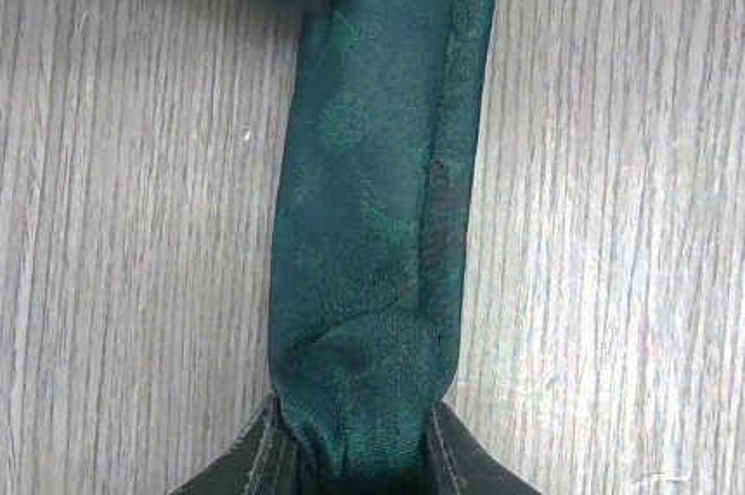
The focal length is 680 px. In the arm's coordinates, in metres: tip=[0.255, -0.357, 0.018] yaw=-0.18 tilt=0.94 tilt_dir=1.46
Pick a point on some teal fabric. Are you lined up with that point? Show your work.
Teal fabric: pixel (392, 61)
Where the gripper would land if lowered vertically: (360, 415)
Offset right in the picture ≈ 0.006 m
Offset up in the picture ≈ 0.078 m
Picture right, in the arm's axes = (cos(yaw), sin(yaw)) = (cos(-0.18), sin(-0.18)) = (0.984, -0.179)
Picture up, in the arm's axes = (-sin(yaw), cos(yaw)) = (0.179, 0.984)
Move = offset right · picture right + offset up · picture up = 0.006 · (0.984, -0.179) + 0.078 · (0.179, 0.984) = (0.020, 0.076) m
Goal = tip + move = (0.255, -0.357) + (0.020, 0.076) = (0.275, -0.281) m
Length of the move = √(0.020² + 0.076²) = 0.079 m
Lined up (within 0.02 m)? 0.079 ≥ 0.02, so no
